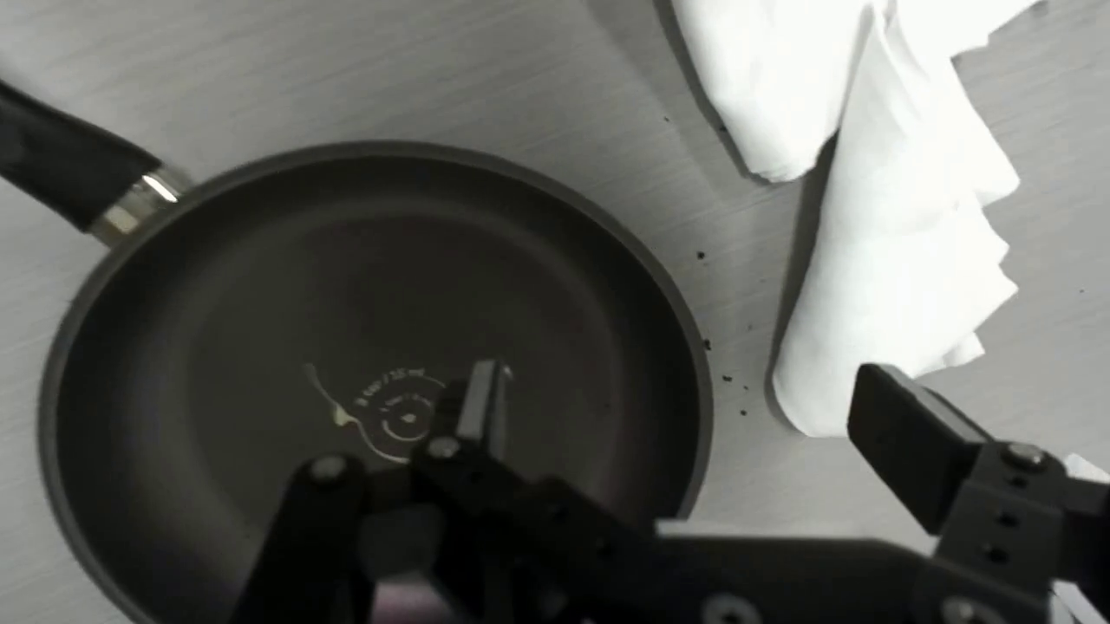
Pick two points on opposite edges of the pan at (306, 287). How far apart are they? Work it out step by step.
Physical size: about 27.2 cm
Edges: (47, 361), (666, 276)
Apparent size = sqrt((666 - 47)^2 + (361 - 276)^2) = 625 px
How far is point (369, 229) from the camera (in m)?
0.321
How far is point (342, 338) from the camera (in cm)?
34.3
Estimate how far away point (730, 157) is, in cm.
33.9
